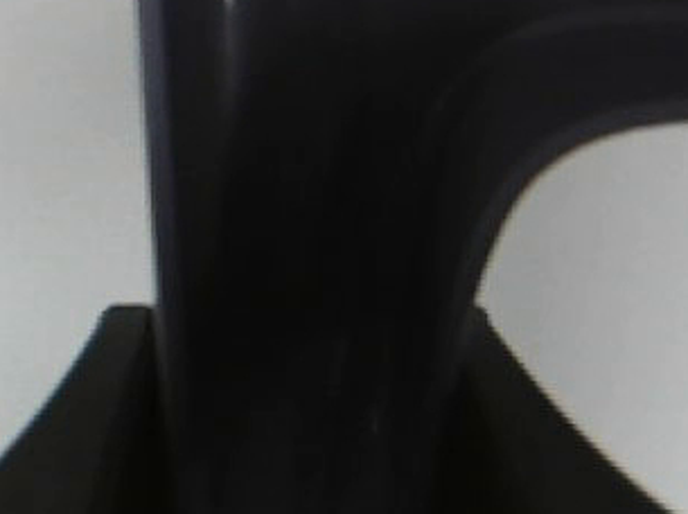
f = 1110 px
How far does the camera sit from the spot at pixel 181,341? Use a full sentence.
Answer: From where the picture was taken, the spot at pixel 181,341 is about 14 cm away.
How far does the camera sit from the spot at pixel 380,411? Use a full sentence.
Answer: From where the picture was taken, the spot at pixel 380,411 is about 14 cm away.
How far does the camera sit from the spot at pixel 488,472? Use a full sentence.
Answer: From where the picture was taken, the spot at pixel 488,472 is about 9 cm away.
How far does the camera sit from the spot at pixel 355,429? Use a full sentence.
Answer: From where the picture was taken, the spot at pixel 355,429 is about 14 cm away.
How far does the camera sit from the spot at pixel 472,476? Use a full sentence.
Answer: From where the picture was taken, the spot at pixel 472,476 is about 9 cm away.
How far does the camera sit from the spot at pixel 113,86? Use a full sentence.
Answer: From where the picture was taken, the spot at pixel 113,86 is about 19 cm away.
